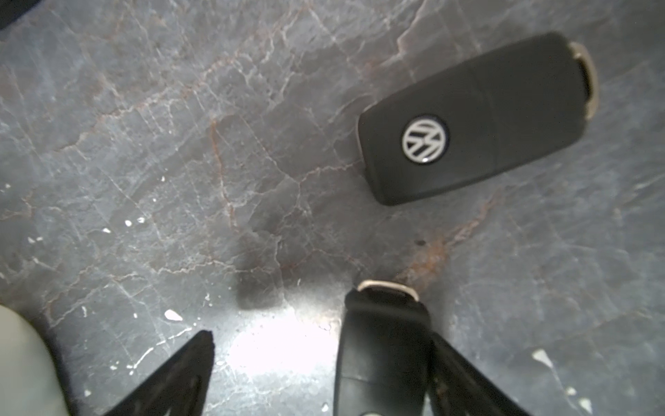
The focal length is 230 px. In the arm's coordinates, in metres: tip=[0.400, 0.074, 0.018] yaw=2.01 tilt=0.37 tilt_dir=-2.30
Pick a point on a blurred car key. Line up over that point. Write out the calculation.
Blurred car key: pixel (385, 353)
Where the gripper would land: (324, 328)
Gap right in the image ≈ 0.024 m
Gap up in the image ≈ 0.008 m (as if seen from straight overhead; perspective puts the point's pixel below the landing spot)
Image right, in the arm's axes = (cos(yaw), sin(yaw)) = (cos(2.01), sin(2.01)) = (-0.425, 0.905)
Image up, in the arm's axes = (-sin(yaw), cos(yaw)) = (-0.905, -0.425)
Move = gap right × image right + gap up × image up = 0.024 × (-0.425, 0.905) + 0.008 × (-0.905, -0.425) = (-0.017, 0.018) m
Target = tip + move = (0.400, 0.074) + (-0.017, 0.018) = (0.383, 0.092) m
Length of the move = √((-0.017)² + 0.018²) = 0.025 m
Lined up before moving (within 0.02 m)? 0.025 ≥ 0.02, so no
